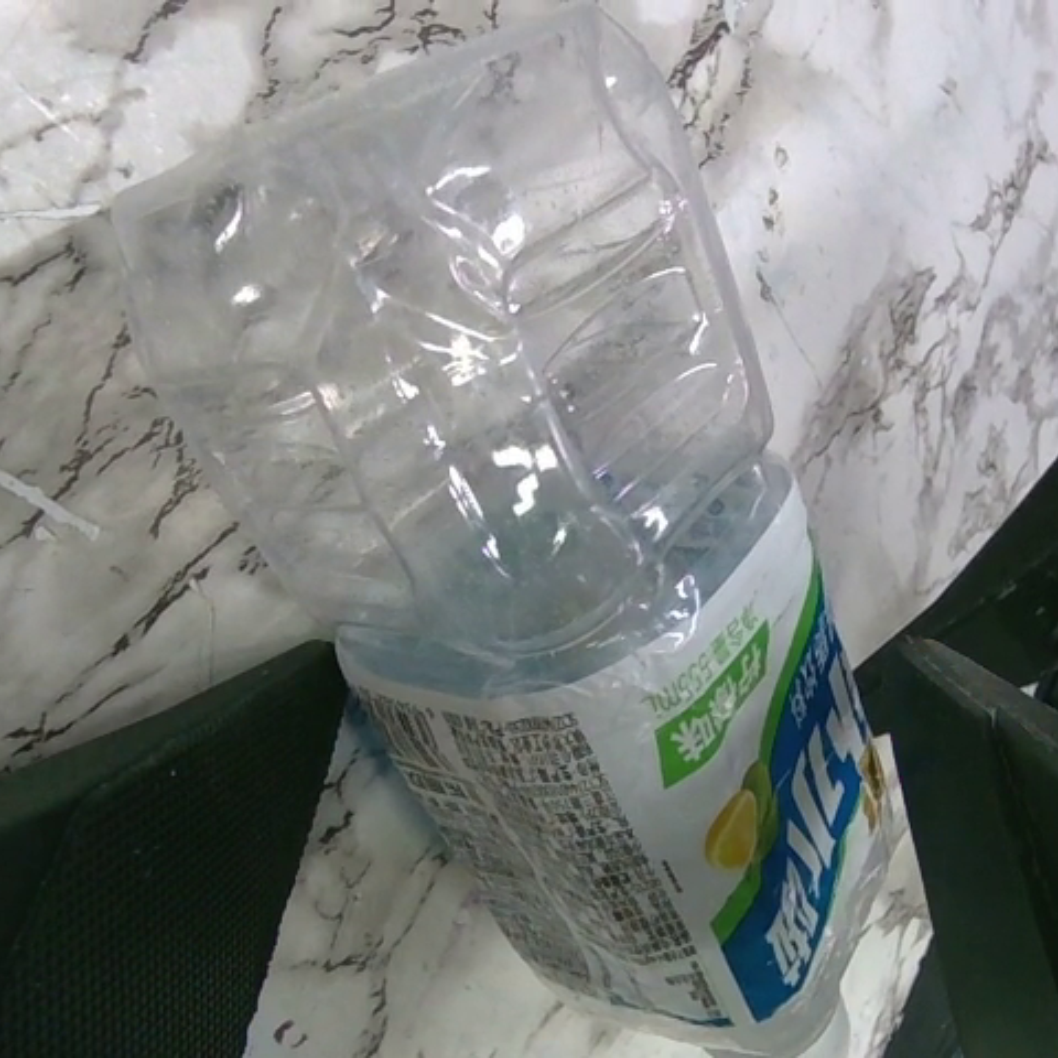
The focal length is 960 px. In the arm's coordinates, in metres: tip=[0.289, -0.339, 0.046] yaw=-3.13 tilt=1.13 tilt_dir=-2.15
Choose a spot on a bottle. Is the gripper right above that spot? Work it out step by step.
Bottle: at (554, 497)
Spot straight below the gripper: (455, 640)
Error right in the image ≈ -0.019 m (measured parallel to the ground, though from here the point appears right of the landing spot)
Error up in the image ≈ 0.025 m
Image right, in the arm's axes = (cos(yaw), sin(yaw)) = (cos(-3.13), sin(-3.13)) = (-1.000, -0.012)
Image up, in the arm's axes = (-sin(yaw), cos(yaw)) = (0.012, -1.000)
Move = error right * image right + error up * image up = -0.019 * (-1.000, -0.012) + 0.025 * (0.012, -1.000) = (0.019, -0.025) m
New position = tip + move = (0.289, -0.339) + (0.019, -0.025) = (0.308, -0.364) m
Distance to move = sqrt(0.019^2 + (-0.025)^2) = 0.031 m
Lined up (within 0.02 m)? 0.031 >= 0.02, so no
